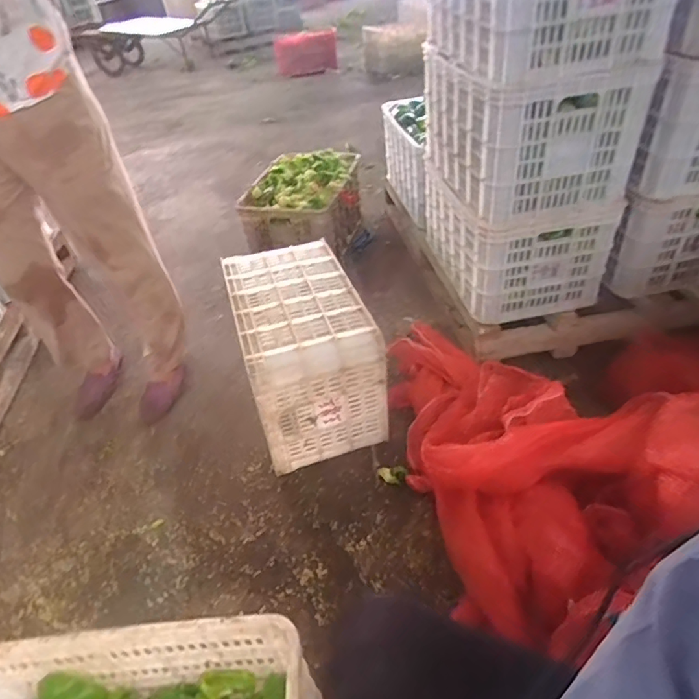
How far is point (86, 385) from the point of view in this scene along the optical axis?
1386mm

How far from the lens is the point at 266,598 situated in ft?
3.13

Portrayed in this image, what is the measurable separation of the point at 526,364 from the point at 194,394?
90.2cm

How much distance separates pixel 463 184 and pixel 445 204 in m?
0.13

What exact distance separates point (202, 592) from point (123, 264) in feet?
2.44

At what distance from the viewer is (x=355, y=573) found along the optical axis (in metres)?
0.99

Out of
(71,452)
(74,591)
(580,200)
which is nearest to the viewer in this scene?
(74,591)

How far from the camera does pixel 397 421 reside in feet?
4.05

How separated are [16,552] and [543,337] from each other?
1.36 m

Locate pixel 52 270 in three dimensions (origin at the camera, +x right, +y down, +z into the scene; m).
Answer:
(-0.692, -0.183, 1.161)

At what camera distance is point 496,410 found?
111.2 cm

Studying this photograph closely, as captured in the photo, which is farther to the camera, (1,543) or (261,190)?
(261,190)

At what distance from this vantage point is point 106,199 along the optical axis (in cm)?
104.2

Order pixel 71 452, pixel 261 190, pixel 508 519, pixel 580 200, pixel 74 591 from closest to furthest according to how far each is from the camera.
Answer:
1. pixel 508 519
2. pixel 74 591
3. pixel 580 200
4. pixel 71 452
5. pixel 261 190

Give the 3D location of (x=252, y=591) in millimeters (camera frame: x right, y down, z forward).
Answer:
(-187, 467, 962)

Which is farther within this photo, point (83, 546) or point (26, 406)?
point (26, 406)

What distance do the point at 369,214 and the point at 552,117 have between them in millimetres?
1217

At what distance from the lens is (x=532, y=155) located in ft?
3.48

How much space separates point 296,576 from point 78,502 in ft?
1.86

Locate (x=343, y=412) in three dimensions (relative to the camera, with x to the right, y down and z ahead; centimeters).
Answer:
(-1.2, 13.9, 109.5)

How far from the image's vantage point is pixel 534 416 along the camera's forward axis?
107.3cm

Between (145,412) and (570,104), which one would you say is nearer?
(570,104)

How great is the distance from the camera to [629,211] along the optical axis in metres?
1.25
